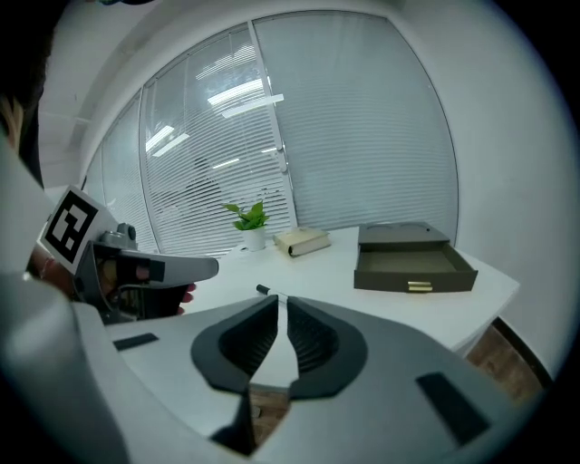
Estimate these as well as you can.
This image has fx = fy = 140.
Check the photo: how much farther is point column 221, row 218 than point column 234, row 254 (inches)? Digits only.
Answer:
5.1
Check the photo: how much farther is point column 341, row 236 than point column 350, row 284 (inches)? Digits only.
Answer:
11.5
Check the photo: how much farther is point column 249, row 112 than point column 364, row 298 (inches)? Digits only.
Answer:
13.9
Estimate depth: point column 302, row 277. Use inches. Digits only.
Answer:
12.4
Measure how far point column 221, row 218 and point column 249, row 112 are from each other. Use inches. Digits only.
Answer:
23.0
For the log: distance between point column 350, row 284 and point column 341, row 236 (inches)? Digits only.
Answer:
12.6
